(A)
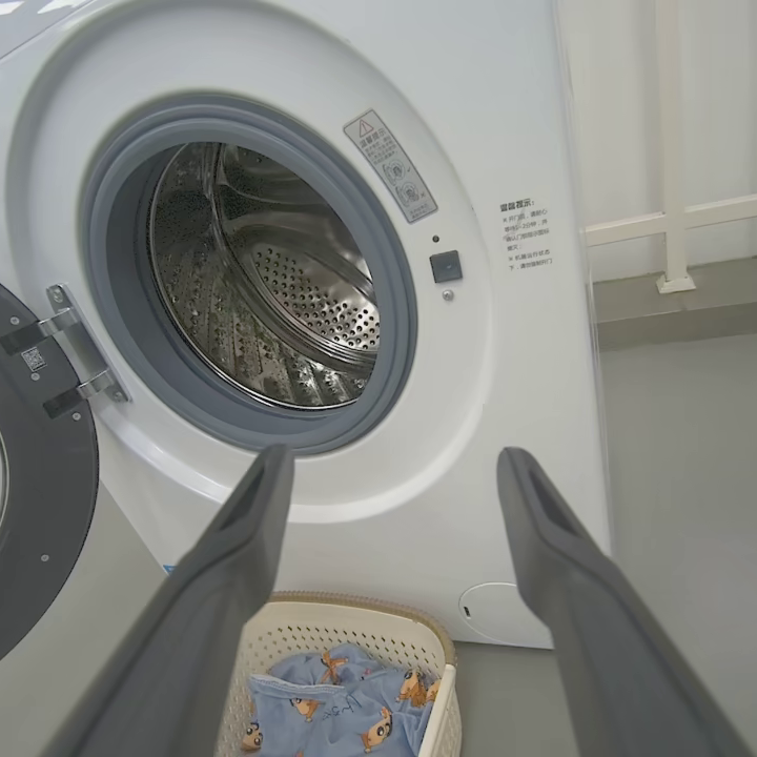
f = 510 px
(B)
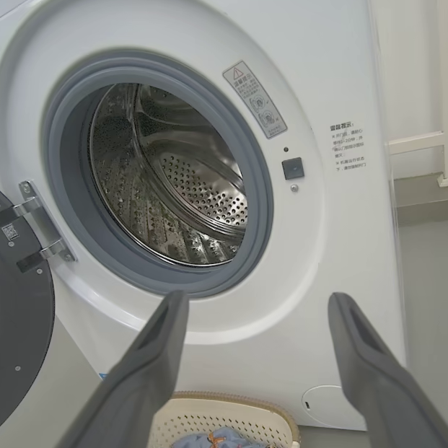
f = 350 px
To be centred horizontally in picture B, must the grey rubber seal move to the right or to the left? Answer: Right
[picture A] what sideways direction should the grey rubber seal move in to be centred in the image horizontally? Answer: Right
